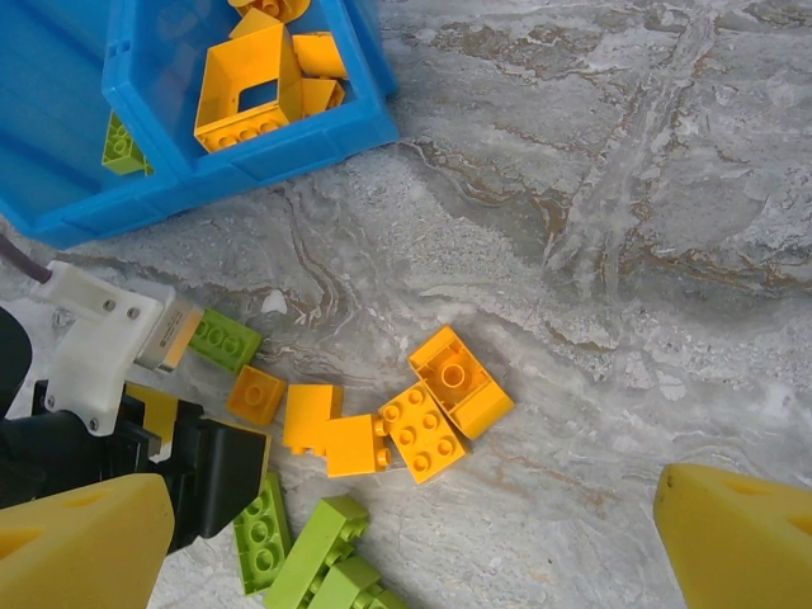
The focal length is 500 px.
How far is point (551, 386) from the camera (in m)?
0.277
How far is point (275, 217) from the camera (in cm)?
37.7
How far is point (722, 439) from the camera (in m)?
0.243
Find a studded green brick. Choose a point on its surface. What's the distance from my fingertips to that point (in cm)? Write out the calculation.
Where the fingertips would meet: pixel (413, 492), depth ≈ 9.3 cm
Studded green brick: pixel (339, 520), depth ≈ 26.3 cm
Forward = object depth − fingertip depth = 26.3 − 9.3 = 17.0 cm
Right of the fingertips ≈ -3.7 cm
Down from the fingertips ≈ 8.0 cm
Straight-line distance = √(forward² + right² + down²) = √(17.0² + (-3.7)² + 8.0²) = 19.1 cm
